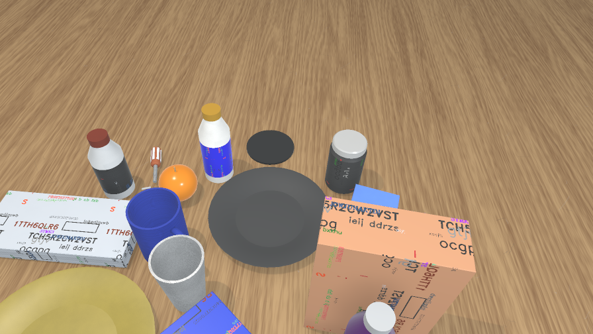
Is the mug @ (155, 215) more distant from the camera than 300 mm? Reply YES or NO.
YES
Is pixel (446, 305) more distant from the camera than 700 mm? Reply YES or NO.
NO
Is the cup @ (177, 266) more distant from the camera than 1000 mm? Reply YES or NO.
NO
Is the bottle @ (215, 144) more distant from the camera than 1600 mm? Reply YES or NO.
NO
Is the jar @ (345, 161) more distant from the camera than 1400 mm? Reply YES or NO.
NO
Is pixel (259, 133) more distant from the camera than 390 mm? Reply YES or NO.
YES
